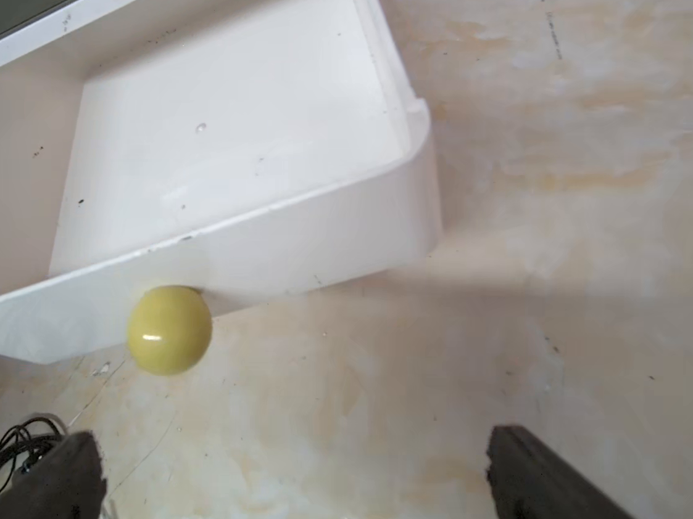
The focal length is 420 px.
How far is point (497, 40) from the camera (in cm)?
28.7
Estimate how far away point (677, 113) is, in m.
0.221
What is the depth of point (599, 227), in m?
0.208
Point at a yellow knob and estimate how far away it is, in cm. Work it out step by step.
Pixel: (171, 329)
Opposite edges: (127, 330), (211, 330)
Apparent span = 211 - 127 = 84 px
Actual span ≈ 2.8 cm
Depth = focal length · actual span / apparent span = 420 · 2.8 / 84 = 14.0 cm
